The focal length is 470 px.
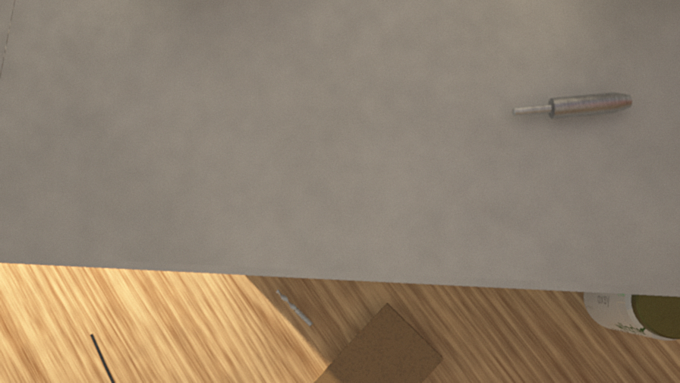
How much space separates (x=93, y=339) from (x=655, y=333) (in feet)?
2.564

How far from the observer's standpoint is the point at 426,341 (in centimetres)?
68.8

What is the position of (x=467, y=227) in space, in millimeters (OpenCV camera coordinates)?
(61, 17, 227)

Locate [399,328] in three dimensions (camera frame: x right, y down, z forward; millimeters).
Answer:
(85, 195, 674)

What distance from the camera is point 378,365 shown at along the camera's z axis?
668mm

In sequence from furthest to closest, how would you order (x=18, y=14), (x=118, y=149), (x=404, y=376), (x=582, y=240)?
1. (x=404, y=376)
2. (x=18, y=14)
3. (x=118, y=149)
4. (x=582, y=240)

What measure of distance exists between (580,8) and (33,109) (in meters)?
0.300

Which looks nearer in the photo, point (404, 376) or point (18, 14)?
point (18, 14)

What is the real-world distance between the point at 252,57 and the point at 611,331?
0.655m

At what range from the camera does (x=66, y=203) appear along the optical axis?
0.836 feet

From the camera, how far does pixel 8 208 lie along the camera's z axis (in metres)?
0.258

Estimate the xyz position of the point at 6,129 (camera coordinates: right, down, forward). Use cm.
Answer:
(-18.8, -3.5, 26.8)

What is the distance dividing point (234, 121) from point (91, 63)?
9.4 centimetres

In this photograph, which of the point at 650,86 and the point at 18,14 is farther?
the point at 18,14

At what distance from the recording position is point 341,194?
0.780ft

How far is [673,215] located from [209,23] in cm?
25.3

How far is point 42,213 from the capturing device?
0.255 m

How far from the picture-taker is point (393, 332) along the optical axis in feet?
2.212

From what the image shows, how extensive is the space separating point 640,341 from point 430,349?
294mm

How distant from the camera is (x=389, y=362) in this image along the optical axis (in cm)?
66.7

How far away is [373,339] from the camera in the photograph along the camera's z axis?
676 mm

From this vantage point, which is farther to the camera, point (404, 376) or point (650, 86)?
point (404, 376)

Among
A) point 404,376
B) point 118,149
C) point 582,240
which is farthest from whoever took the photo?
point 404,376
